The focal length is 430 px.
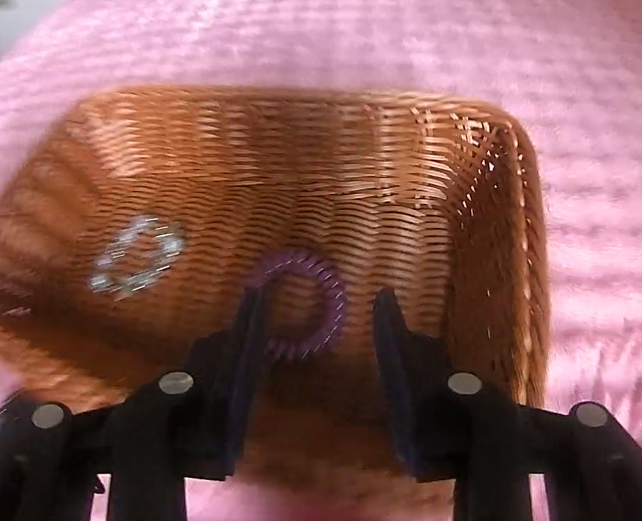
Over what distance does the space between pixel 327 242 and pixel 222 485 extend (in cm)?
13.7

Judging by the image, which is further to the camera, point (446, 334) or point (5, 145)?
point (5, 145)

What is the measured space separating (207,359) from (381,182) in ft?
0.584

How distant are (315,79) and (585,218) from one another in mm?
235

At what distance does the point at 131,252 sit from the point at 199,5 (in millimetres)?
400

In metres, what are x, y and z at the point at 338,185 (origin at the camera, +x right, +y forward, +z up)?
(0.011, 0.251, 0.044)

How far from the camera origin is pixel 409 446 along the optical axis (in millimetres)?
73

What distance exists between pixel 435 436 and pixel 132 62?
1.526ft

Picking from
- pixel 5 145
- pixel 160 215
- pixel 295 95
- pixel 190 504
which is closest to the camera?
pixel 190 504

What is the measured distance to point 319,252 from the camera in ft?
0.754

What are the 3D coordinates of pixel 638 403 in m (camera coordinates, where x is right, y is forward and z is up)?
(0.160, 0.167, -0.080)

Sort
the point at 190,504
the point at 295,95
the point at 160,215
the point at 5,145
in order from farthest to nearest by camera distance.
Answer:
the point at 5,145
the point at 160,215
the point at 295,95
the point at 190,504

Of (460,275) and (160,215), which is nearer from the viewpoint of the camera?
(460,275)

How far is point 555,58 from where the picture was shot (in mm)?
332

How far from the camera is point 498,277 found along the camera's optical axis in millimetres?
167

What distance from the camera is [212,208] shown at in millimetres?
251

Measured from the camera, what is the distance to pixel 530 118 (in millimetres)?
286

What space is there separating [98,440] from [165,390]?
0.058ft

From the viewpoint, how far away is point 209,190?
264mm

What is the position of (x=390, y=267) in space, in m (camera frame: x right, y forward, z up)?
(0.036, 0.221, -0.004)

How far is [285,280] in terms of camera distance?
0.721 ft

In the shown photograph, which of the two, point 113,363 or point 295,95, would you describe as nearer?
point 113,363

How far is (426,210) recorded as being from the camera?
0.240m
